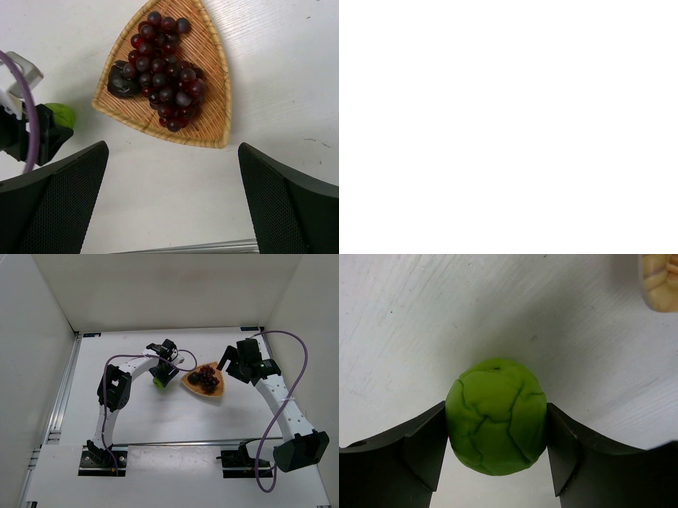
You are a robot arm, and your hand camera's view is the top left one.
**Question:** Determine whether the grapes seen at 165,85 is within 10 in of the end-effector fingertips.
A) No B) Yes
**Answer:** B

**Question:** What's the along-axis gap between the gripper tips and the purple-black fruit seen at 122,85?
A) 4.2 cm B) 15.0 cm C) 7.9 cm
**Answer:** B

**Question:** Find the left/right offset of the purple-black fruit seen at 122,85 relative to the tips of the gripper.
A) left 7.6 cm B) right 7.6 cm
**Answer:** A

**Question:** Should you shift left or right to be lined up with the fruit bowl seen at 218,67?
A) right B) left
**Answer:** A

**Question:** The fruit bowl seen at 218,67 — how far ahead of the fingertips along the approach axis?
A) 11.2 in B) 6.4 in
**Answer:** B

